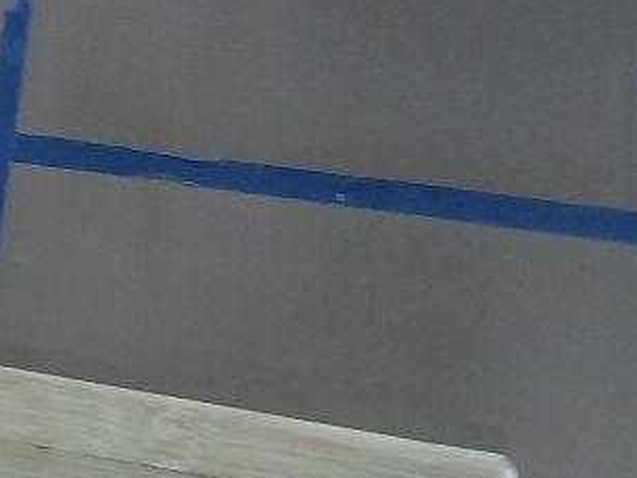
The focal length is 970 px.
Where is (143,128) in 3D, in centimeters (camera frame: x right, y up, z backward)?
(-5.6, 3.6, -30.6)

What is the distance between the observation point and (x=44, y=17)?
30.9cm

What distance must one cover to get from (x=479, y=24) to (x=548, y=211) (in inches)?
2.41

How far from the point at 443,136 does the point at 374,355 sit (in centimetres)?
7.0

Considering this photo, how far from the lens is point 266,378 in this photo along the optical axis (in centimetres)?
30.2

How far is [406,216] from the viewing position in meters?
0.30

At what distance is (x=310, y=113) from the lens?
0.30m

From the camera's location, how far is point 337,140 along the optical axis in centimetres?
30.2

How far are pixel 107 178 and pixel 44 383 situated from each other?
0.07 metres

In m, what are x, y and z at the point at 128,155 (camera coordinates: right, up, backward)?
(-0.061, 0.027, -0.306)

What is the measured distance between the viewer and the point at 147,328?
30.5cm

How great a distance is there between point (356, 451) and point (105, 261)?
0.10 meters

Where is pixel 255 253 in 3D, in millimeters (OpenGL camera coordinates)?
(-20, -5, -303)

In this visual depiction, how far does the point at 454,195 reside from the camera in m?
0.30

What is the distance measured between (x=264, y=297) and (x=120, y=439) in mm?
61

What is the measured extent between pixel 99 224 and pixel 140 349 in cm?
4.2

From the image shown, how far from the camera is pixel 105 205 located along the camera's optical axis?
307mm

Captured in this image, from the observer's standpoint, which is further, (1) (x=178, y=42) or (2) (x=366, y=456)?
(1) (x=178, y=42)

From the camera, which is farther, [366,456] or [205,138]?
[205,138]

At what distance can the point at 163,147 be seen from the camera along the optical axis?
1.003ft
